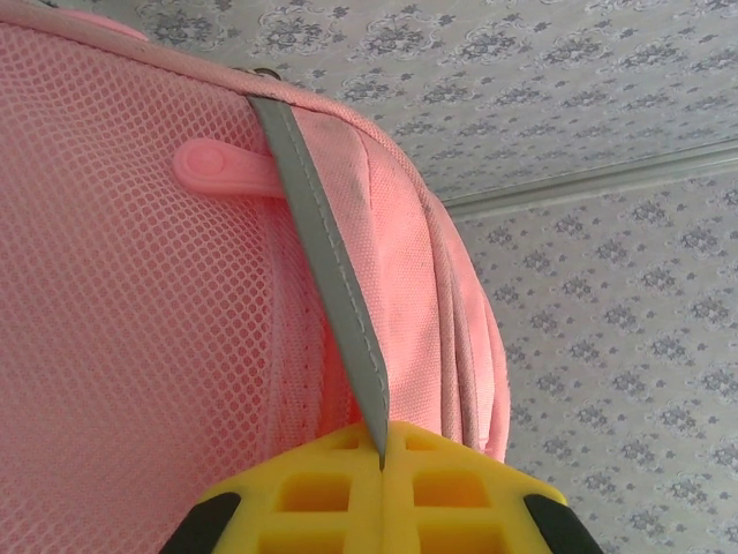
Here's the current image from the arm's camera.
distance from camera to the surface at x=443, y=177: 77.5 centimetres.
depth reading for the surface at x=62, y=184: 10.9 centimetres.
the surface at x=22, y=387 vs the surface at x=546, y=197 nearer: The surface at x=22, y=387.
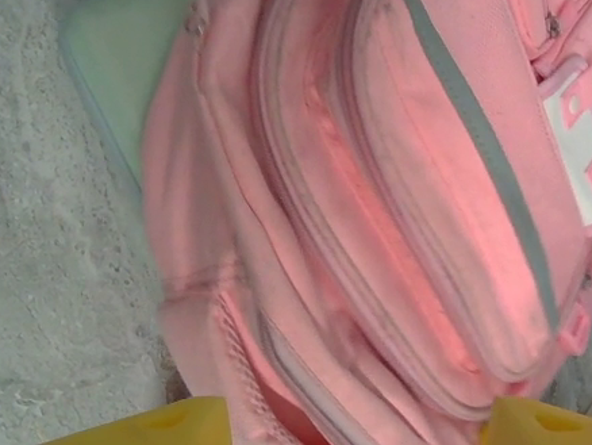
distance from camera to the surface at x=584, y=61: 32.3 centimetres.
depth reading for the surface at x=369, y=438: 21.9 centimetres.
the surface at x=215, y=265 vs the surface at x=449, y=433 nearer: The surface at x=215, y=265.
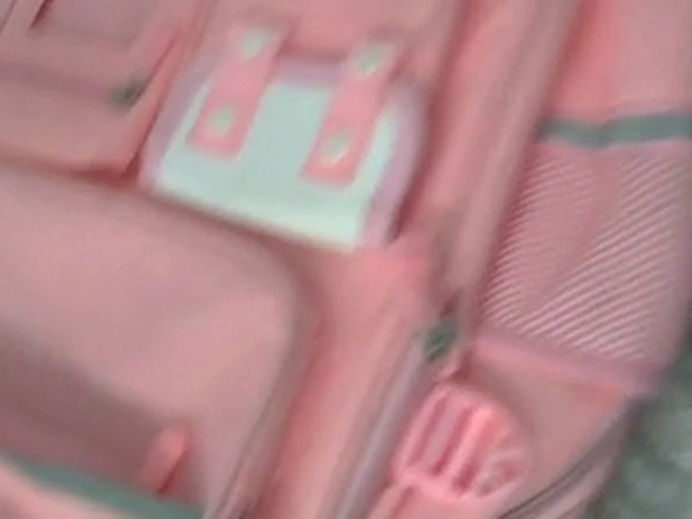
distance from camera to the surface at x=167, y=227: 34.2 centimetres.
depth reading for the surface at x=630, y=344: 28.0 centimetres.
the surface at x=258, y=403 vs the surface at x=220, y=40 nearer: The surface at x=258, y=403.
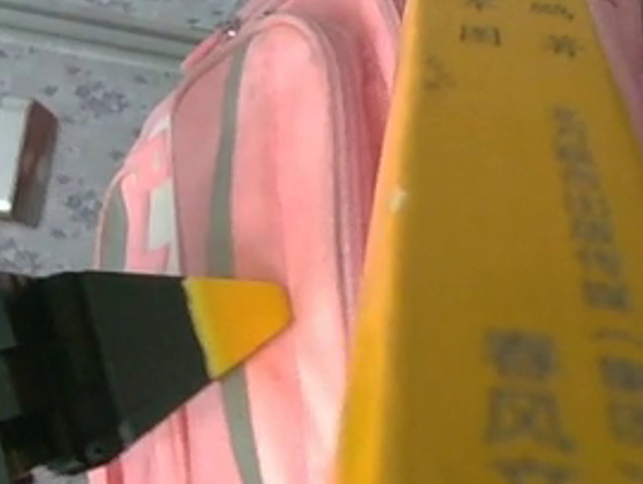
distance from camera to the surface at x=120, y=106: 95.7 centimetres.
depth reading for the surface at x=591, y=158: 6.8 centimetres.
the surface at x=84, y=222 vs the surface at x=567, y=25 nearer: The surface at x=567, y=25.
